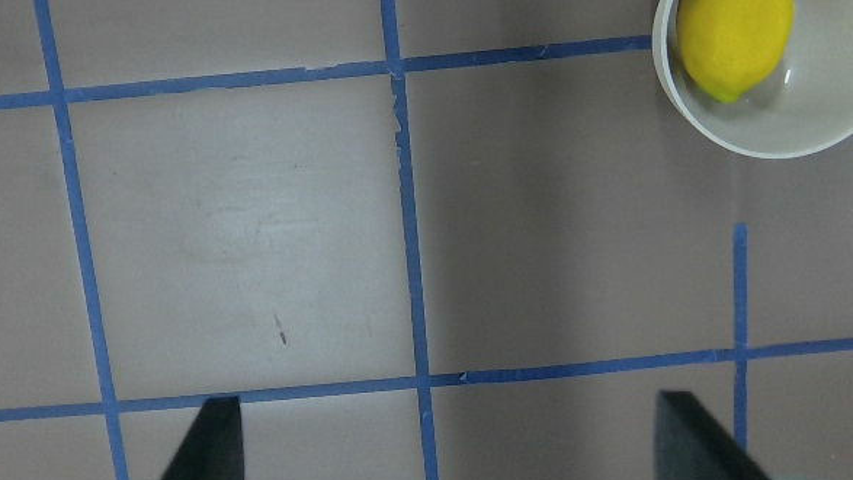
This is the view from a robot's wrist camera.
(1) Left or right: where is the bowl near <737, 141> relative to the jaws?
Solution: right
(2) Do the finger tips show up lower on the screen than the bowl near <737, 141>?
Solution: yep
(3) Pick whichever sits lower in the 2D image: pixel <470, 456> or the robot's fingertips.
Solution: pixel <470, 456>
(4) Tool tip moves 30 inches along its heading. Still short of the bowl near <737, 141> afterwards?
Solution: nope
